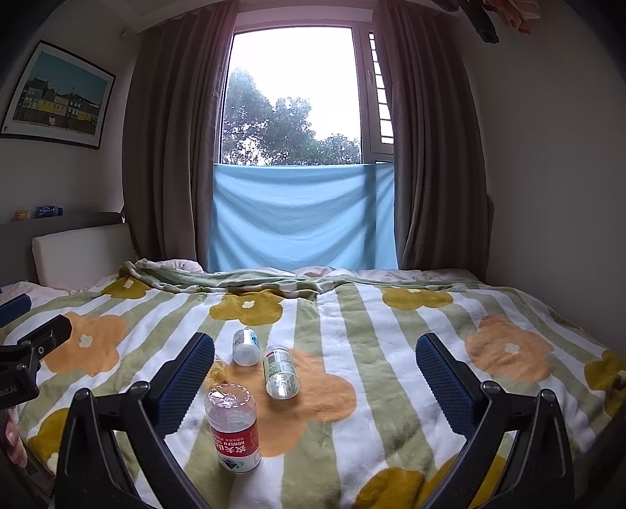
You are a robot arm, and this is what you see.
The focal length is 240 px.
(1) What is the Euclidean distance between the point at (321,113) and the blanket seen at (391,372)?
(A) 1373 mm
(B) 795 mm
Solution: A
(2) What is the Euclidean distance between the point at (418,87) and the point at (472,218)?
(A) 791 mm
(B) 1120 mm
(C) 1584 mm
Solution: A
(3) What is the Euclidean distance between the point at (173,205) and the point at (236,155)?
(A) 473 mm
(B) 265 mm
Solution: A
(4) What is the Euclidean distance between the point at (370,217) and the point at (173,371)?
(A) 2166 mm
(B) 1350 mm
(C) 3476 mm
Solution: B
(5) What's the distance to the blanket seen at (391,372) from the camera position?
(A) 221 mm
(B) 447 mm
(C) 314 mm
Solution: B
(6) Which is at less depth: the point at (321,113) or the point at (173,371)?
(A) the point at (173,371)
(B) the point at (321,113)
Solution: A
